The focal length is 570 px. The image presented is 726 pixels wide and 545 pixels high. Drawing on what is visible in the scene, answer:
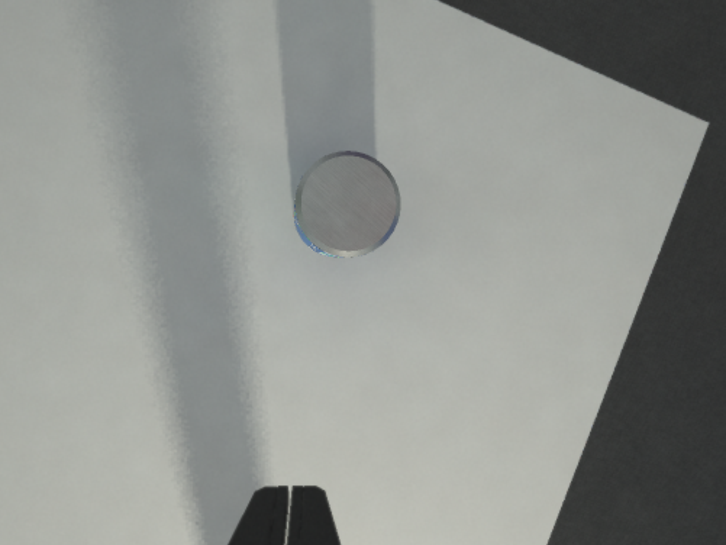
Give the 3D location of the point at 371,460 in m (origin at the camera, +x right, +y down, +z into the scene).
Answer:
(0.007, 0.164, 0.508)

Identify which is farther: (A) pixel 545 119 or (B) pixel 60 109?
(A) pixel 545 119

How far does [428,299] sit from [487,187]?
0.374 feet

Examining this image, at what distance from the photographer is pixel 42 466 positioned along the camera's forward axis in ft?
1.544

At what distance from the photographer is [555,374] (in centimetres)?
52.8

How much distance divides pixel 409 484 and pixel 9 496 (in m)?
0.340

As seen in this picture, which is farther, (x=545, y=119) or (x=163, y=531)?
(x=545, y=119)

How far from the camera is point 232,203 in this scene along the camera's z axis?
0.485m

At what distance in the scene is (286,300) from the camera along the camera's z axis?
494mm

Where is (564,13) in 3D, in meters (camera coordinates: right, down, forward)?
(0.488, -0.629, 1.378)

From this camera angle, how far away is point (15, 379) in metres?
0.465

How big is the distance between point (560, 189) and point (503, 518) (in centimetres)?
30.0

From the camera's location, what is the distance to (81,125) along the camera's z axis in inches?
18.35

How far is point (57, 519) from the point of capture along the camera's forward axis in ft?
1.554

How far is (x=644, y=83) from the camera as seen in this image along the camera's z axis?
4.625ft

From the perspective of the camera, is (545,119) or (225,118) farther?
(545,119)

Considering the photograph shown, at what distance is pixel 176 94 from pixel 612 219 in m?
0.407

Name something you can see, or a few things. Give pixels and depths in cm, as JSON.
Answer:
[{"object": "can", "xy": [347, 205], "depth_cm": 38.8}]
